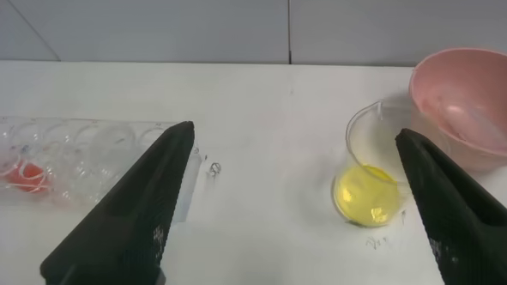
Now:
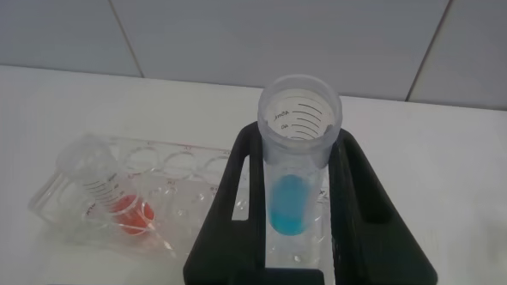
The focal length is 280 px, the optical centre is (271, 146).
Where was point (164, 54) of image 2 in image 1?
[69, 38]
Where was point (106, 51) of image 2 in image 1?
[17, 38]
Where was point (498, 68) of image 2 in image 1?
[352, 28]
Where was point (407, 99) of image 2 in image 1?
[290, 61]
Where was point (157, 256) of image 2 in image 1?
[57, 207]
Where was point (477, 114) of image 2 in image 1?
[347, 71]
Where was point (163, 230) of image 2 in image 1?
[54, 186]
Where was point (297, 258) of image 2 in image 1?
hidden
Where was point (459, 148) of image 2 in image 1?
[321, 102]
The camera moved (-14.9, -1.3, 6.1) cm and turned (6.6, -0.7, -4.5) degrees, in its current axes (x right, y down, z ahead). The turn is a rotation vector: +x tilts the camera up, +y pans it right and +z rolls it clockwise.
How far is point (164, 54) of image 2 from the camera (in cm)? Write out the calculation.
In image 1: (69, 38)
Lens distortion: small
Corrected for the turn = (69, 38) rotated by (-6.6, 0.7, 4.5) degrees = (89, 60)
Disparity in x = 89 - 164 = -75 px
Pixels from centre = 89 - 271 = -182 px
Depth = (focal length * move right - pixels from centre * move ahead) / disparity = (280 * (-14.9) - (-182) * 6.1) / (-75) = (-4172 - (-1110.2)) / (-75) = -3061.8 / (-75) = 40.8 cm
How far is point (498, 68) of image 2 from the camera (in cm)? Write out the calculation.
In image 1: (352, 28)
Lens distortion: small
Corrected for the turn = (352, 28) rotated by (-6.6, 0.7, 4.5) degrees = (360, 70)
Disparity in x = 360 - 498 = -138 px
Pixels from centre = 360 - 271 = 89 px
Depth = (focal length * move right - pixels from centre * move ahead) / disparity = (280 * (-14.9) - 89 * 6.1) / (-138) = (-4172 - 542.9) / (-138) = -4714.9 / (-138) = 34.2 cm
